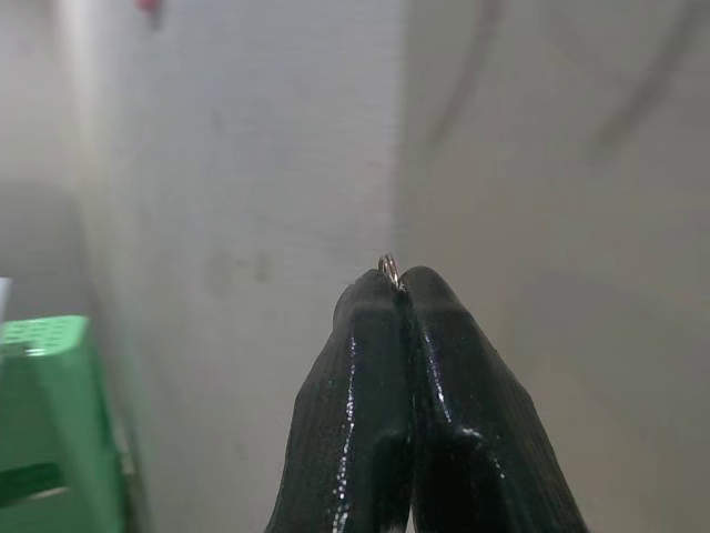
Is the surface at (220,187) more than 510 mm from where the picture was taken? no
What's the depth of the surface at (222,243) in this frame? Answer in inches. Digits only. 15.9
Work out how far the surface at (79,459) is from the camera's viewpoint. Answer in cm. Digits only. 85.7
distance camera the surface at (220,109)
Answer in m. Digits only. 0.378
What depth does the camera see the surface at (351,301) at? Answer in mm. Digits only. 81
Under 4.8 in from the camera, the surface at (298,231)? no
